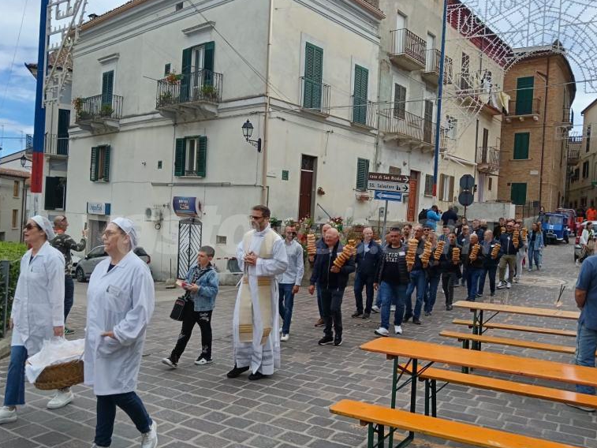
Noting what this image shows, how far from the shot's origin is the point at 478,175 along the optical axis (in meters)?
32.0

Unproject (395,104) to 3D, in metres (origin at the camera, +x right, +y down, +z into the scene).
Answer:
(3.94, -4.86, 21.92)

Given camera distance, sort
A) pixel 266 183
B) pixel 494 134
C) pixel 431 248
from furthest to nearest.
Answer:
pixel 494 134 → pixel 266 183 → pixel 431 248

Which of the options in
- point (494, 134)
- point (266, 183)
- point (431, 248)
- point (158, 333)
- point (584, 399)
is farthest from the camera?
point (494, 134)

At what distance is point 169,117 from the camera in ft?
64.4

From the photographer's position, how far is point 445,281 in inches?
460

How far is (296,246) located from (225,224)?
8867mm

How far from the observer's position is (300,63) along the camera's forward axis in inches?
689

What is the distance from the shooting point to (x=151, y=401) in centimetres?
537

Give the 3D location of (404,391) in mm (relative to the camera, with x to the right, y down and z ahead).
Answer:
(1166, 1838, 5912)

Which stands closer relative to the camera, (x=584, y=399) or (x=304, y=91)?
(x=584, y=399)

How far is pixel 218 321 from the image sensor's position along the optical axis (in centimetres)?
1009

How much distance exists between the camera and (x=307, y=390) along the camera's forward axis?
5.87 meters

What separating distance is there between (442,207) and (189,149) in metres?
13.6

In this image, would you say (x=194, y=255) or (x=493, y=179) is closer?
(x=194, y=255)

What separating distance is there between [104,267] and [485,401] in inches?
164

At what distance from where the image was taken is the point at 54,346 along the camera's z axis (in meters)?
4.55

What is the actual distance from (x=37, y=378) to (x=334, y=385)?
3144 mm

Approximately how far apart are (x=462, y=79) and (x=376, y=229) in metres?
12.3

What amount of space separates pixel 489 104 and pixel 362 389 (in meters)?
27.7

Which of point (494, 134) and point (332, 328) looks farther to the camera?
point (494, 134)

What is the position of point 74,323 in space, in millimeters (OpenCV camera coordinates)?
(-4001, 1783, 9471)

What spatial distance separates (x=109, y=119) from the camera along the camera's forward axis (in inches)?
858
